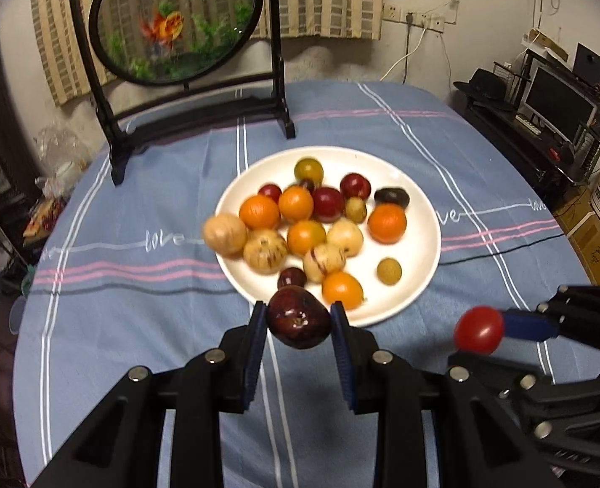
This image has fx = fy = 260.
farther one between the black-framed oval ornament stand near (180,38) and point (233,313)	the black-framed oval ornament stand near (180,38)
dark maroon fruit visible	Y
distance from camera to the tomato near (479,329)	105 mm
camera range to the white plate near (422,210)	290 mm
